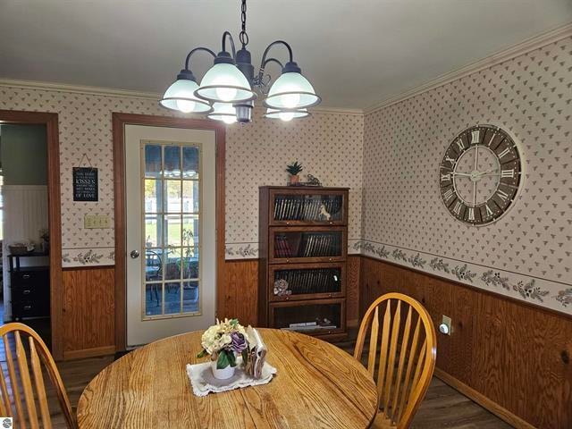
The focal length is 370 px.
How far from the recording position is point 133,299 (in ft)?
11.0

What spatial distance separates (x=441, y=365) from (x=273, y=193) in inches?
78.1

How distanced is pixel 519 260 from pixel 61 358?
11.9ft

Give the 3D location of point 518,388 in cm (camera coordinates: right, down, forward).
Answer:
(144, 107, 227)

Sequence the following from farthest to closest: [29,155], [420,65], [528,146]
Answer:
[29,155] > [420,65] > [528,146]

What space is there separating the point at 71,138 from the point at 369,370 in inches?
117

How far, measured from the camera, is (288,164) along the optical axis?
3.76 meters

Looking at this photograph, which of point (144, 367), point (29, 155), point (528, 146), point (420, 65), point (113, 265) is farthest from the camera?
point (29, 155)

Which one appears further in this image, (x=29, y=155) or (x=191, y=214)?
(x=29, y=155)

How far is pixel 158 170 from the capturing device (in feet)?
11.0

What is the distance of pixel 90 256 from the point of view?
3.22 meters

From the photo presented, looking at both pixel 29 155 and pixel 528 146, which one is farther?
pixel 29 155

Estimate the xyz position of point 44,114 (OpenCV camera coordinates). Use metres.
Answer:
(-2.01, -0.83, 3.06)

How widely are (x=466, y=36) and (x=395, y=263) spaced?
1967 millimetres

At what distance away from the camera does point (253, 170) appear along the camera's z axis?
3.64 metres

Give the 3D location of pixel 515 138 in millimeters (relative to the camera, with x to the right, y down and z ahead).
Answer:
(1414, -466, 2271)

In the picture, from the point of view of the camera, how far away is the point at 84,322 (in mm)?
3230

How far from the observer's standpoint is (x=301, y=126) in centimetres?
377

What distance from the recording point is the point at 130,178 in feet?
10.8

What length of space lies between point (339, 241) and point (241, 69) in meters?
2.41

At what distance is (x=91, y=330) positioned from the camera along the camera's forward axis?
325cm

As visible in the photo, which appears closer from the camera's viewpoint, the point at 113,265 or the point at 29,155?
the point at 113,265

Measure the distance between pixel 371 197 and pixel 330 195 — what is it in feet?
1.82
